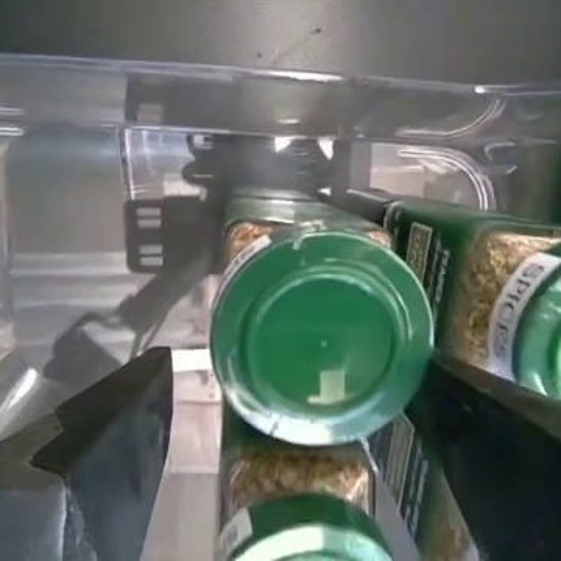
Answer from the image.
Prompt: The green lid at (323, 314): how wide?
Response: 0.042 metres

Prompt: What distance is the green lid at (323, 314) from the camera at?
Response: 0.092 metres

